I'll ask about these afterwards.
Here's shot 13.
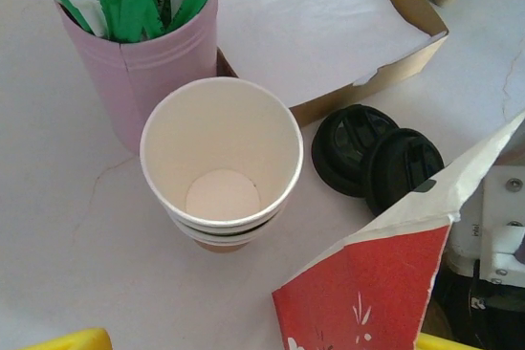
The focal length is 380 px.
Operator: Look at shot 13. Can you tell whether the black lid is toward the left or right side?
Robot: right
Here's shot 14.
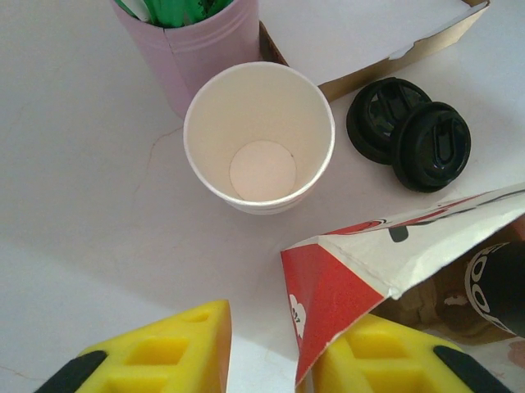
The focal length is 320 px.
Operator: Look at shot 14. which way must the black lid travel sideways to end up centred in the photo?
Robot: left
